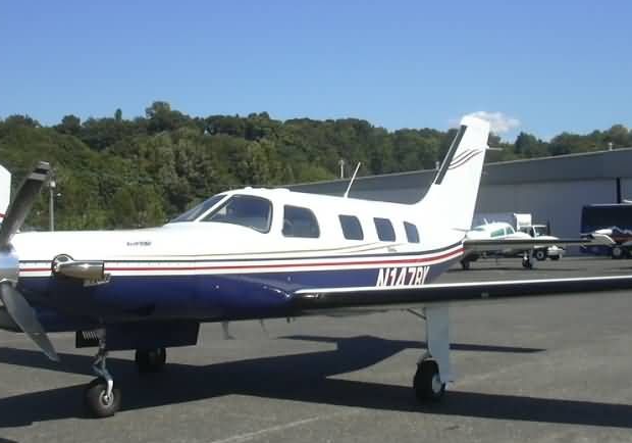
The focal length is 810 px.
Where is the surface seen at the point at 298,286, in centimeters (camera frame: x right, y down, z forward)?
(-20, 73, 914)

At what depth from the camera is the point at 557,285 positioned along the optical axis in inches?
326

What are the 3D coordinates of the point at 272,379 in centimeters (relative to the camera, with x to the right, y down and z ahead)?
(-55, 201, 1031)

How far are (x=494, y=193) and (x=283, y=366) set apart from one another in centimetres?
5713

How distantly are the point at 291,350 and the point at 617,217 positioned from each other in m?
42.5

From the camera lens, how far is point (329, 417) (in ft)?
26.1

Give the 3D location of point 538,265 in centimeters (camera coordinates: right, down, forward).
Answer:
(1115, 222, 4092)

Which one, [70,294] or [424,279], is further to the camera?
[424,279]

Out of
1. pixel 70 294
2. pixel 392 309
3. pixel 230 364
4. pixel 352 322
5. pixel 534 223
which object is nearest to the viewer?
pixel 70 294

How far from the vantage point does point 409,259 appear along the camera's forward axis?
11335 mm

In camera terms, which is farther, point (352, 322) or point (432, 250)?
point (352, 322)

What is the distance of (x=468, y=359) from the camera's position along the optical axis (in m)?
11.7

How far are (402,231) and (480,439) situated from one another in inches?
188

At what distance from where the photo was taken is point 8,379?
1029 centimetres

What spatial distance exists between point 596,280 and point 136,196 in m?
56.3

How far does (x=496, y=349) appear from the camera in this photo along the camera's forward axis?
1262cm

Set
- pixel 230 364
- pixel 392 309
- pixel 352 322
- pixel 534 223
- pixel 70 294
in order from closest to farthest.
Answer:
pixel 70 294
pixel 392 309
pixel 230 364
pixel 352 322
pixel 534 223

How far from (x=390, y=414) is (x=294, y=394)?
1.49 m

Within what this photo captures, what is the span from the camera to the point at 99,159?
77.0 m

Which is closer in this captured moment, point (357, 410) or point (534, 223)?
point (357, 410)

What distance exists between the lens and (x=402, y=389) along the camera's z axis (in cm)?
959

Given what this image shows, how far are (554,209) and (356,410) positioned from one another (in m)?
57.6

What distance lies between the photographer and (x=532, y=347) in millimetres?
12782
